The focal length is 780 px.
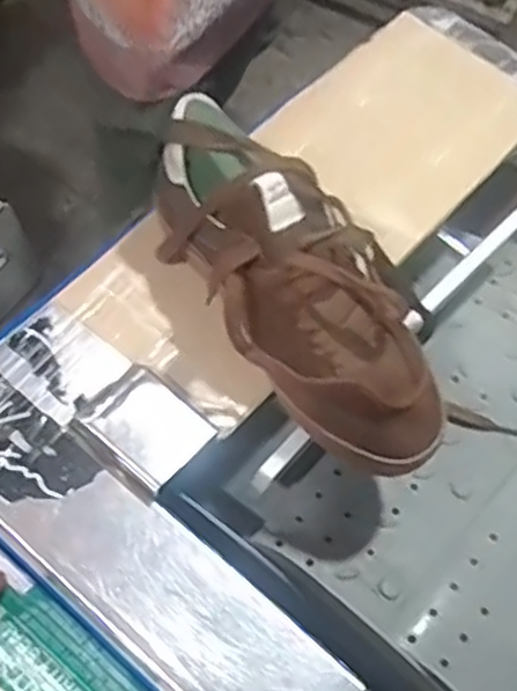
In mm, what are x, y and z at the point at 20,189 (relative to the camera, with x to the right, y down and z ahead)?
(-532, -343, 1771)

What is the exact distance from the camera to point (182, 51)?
101.9 cm

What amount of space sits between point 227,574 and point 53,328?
20.9 cm

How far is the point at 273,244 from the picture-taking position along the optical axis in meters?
0.488

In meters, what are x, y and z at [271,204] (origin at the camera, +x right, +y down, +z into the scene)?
(0.006, -0.080, 0.480)

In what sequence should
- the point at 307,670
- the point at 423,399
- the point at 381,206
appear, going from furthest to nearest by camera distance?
the point at 381,206
the point at 423,399
the point at 307,670

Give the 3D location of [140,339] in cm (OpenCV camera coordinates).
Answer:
(-8.2, -0.3, 54.5)

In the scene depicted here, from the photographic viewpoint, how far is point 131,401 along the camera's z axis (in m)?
0.508

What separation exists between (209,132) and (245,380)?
15.7cm

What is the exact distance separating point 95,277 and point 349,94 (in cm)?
27.7

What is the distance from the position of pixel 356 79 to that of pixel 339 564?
0.403m

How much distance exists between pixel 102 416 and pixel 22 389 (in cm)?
6.5

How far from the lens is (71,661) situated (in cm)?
49.5

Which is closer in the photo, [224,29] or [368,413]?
[368,413]

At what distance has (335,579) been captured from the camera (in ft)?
1.785

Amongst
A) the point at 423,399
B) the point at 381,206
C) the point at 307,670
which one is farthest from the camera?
the point at 381,206

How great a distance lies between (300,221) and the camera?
0.493m

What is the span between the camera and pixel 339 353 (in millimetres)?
487

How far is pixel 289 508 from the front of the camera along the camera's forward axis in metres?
0.576

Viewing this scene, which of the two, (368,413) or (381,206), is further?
(381,206)

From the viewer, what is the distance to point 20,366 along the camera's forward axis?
0.526m

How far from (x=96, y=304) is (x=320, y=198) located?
170mm

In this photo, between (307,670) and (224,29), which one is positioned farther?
(224,29)
